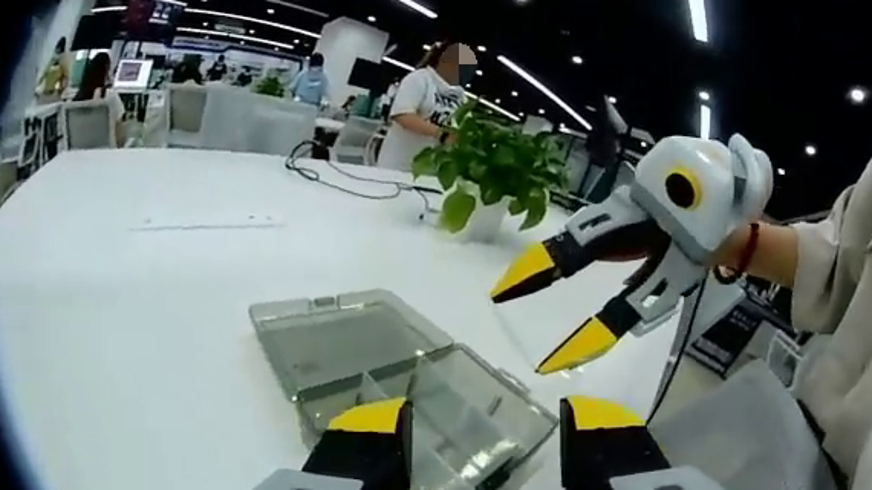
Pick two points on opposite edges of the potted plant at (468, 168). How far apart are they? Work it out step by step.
True size ≈ 30.8 cm
Edge pixels: (424, 148), (548, 204)
Size in pixels = √((548 − 424)² + (204 − 148)²) = 136 px
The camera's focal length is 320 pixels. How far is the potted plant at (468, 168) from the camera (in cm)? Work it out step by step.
Depth = focal length × true size ÷ size in pixels = 320 × 30.8 ÷ 136 = 72.5 cm
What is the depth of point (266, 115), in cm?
84.4
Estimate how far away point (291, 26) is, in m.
4.14
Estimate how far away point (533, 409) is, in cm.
23.7
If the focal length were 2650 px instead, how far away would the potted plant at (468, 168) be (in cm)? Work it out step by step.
Depth = focal length × true size ÷ size in pixels = 2650 × 30.8 ÷ 136 = 600.1 cm
